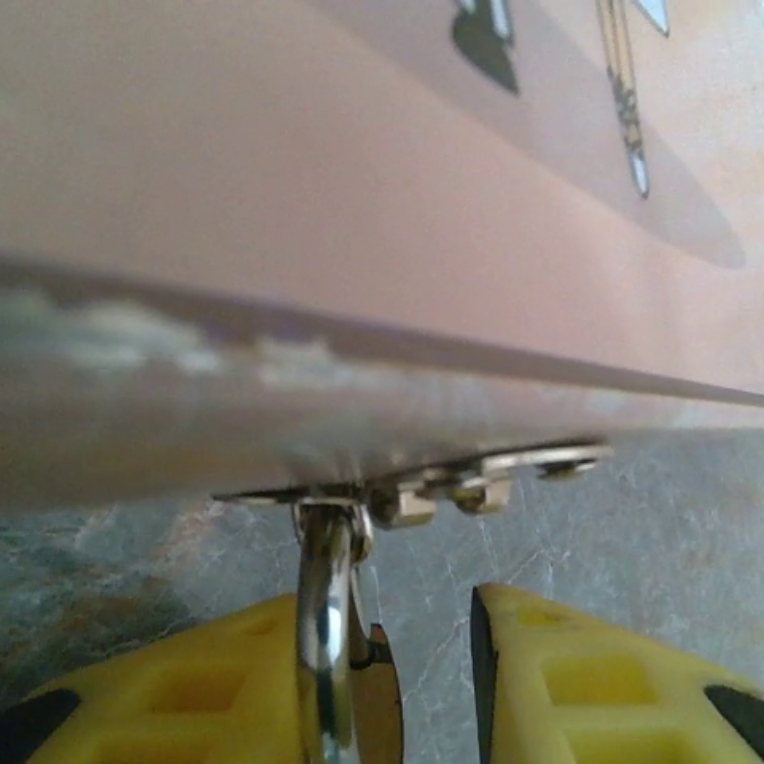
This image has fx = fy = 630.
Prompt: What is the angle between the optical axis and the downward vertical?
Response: 49 deg

